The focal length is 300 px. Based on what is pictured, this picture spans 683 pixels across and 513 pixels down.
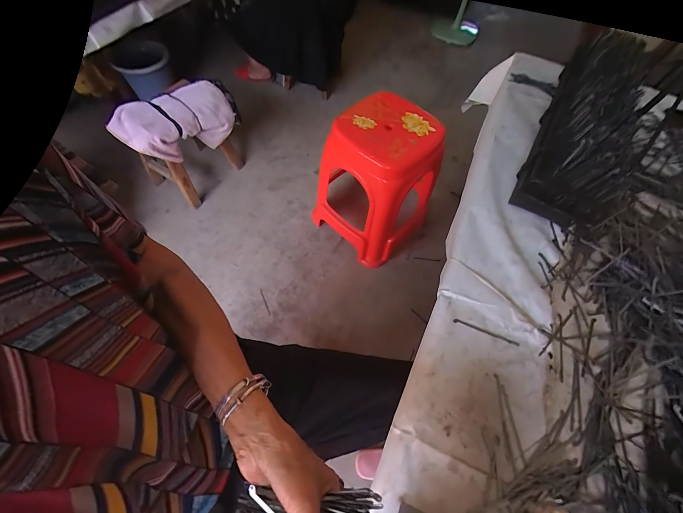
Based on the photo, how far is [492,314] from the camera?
0.49m

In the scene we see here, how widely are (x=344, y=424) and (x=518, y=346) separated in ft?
1.00

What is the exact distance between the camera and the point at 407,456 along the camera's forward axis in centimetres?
39.3

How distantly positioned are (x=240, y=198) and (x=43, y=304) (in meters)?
1.22

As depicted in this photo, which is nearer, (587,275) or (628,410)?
(628,410)

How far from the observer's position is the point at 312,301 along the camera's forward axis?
113.0 centimetres

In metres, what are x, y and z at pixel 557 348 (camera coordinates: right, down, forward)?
(0.339, 0.144, 0.463)

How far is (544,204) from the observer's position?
22.14 inches

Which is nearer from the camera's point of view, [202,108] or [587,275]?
[587,275]

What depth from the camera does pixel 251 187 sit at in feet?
4.51

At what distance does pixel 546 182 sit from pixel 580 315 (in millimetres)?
235

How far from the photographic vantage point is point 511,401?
43.9 cm

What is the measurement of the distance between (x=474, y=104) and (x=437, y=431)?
3.464 ft

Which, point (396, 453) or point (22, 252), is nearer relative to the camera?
point (22, 252)

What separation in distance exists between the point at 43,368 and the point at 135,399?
3.36 inches

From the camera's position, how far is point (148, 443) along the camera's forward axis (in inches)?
10.71

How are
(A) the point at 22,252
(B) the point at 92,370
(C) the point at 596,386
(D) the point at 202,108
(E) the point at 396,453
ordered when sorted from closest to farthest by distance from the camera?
(A) the point at 22,252 < (B) the point at 92,370 < (E) the point at 396,453 < (C) the point at 596,386 < (D) the point at 202,108

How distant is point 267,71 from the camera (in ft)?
5.86

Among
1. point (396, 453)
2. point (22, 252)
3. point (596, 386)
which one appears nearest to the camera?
point (22, 252)

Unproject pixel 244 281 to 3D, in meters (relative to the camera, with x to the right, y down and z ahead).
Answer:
(-0.383, 0.098, 1.160)

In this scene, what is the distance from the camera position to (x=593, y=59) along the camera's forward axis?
0.65 metres

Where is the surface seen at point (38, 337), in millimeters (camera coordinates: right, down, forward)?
(-184, 49, 179)

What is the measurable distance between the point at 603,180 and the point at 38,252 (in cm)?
72.1
